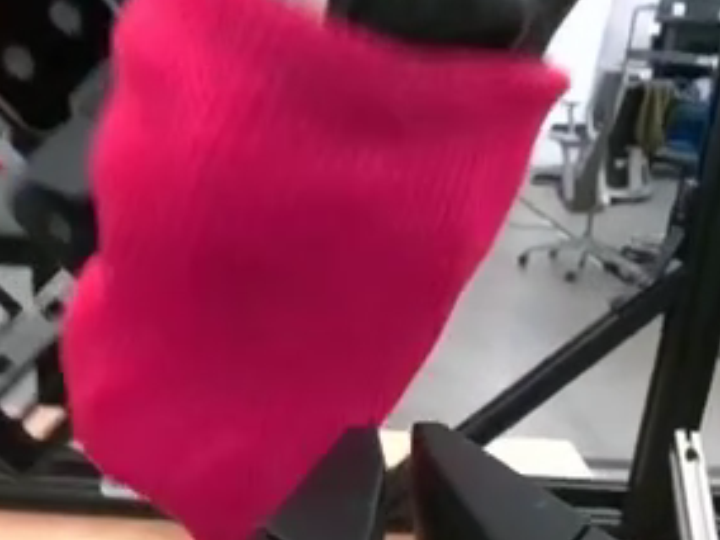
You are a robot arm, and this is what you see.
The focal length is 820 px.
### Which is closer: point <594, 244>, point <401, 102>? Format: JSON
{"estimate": "point <401, 102>"}

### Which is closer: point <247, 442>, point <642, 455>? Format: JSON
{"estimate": "point <247, 442>"}

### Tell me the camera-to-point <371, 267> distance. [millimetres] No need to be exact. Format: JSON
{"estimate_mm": 118}

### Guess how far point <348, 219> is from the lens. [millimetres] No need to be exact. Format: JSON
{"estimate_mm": 114}

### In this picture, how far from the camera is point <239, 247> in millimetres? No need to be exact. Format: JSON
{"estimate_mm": 115}

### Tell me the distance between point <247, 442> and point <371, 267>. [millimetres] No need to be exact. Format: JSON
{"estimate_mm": 35}

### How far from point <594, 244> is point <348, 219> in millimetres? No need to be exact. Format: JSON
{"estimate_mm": 4783}

